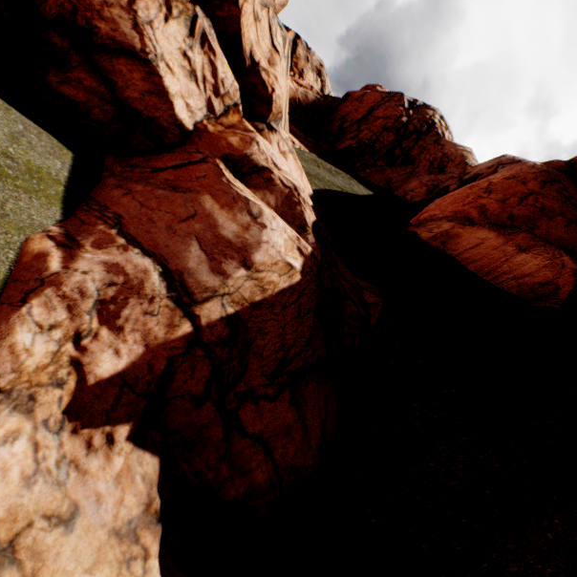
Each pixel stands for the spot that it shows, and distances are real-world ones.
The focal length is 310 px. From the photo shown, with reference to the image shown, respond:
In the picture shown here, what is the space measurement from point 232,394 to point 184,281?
2.44 meters

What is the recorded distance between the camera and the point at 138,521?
425 centimetres

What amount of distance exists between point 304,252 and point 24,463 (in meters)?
6.30

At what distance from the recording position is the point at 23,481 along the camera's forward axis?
3.58 meters

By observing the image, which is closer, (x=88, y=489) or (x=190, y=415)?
(x=88, y=489)

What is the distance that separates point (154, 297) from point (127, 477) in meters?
2.84

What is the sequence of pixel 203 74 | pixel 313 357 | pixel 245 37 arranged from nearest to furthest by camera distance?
pixel 313 357
pixel 203 74
pixel 245 37

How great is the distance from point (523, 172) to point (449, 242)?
4.53 metres

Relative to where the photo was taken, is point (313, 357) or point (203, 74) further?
point (203, 74)

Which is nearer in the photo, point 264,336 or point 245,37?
point 264,336

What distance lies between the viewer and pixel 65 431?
4.28m

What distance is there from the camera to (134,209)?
6998mm

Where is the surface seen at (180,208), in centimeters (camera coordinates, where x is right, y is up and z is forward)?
(-251, 184, 711)

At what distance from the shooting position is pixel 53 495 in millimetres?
3723

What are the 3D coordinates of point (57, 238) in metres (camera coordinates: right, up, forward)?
(-4.43, 0.96, 5.95)

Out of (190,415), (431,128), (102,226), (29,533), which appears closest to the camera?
(29,533)

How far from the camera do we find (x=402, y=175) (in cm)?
2908

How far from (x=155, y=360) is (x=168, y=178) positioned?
490 centimetres

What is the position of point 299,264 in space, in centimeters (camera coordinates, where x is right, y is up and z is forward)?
(27, 61, 762)

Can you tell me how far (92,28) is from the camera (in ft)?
24.3

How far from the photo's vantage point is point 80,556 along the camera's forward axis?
355 cm

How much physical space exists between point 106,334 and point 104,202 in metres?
3.64

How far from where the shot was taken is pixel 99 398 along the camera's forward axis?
4660 millimetres
